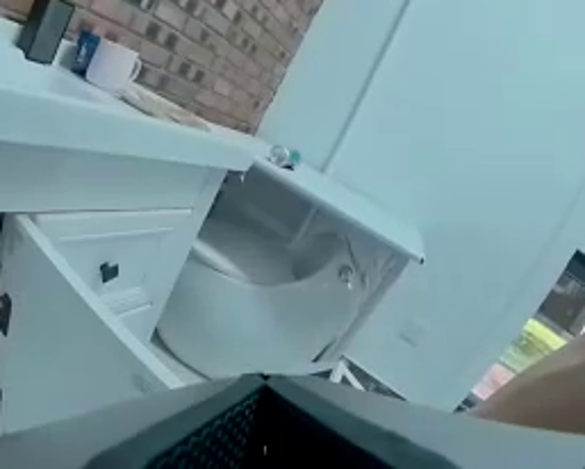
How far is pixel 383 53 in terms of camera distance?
1322 millimetres

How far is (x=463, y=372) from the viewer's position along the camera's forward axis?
1400 mm

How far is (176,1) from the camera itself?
0.803 meters

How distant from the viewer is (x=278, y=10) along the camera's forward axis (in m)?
1.189

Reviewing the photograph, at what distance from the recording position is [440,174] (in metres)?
1.317

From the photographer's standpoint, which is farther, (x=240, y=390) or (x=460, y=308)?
(x=460, y=308)

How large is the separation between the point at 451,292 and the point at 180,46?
4.463ft

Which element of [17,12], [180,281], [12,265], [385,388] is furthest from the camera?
[385,388]

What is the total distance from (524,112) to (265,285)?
1.175 m

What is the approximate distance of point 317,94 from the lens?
1446 millimetres

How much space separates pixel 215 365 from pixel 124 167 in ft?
2.889

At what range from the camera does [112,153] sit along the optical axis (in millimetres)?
377

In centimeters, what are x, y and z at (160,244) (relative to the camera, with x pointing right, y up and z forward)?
(-23.3, -2.0, 57.9)

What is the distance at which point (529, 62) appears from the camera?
112.7 centimetres

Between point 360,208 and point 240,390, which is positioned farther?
point 360,208

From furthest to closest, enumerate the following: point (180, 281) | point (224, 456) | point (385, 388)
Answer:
1. point (385, 388)
2. point (180, 281)
3. point (224, 456)

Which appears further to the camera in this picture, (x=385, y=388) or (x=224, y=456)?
(x=385, y=388)

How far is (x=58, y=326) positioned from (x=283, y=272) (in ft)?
2.795

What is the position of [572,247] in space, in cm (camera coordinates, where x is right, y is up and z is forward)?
(110.0, -6.1, 116.3)

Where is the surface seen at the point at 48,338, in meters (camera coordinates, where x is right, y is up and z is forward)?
(-0.256, -0.114, 0.308)

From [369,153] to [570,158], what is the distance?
0.801m

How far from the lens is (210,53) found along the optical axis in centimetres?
104.1

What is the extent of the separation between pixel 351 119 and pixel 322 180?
41.3 cm
